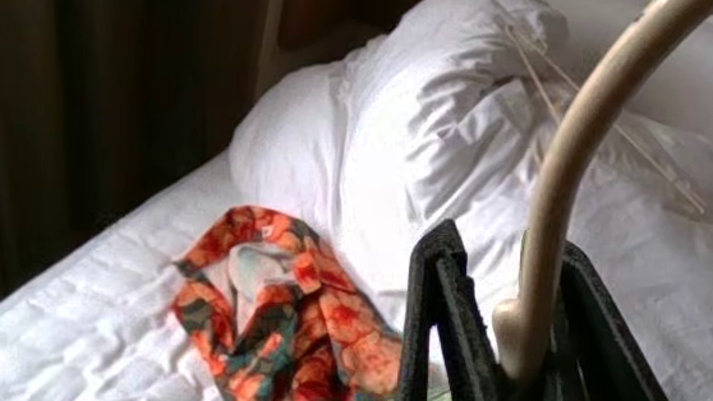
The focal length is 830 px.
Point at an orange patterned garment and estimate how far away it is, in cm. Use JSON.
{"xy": [293, 336], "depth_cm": 106.2}
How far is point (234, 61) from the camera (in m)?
2.162
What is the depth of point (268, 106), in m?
1.433
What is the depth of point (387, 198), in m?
1.137
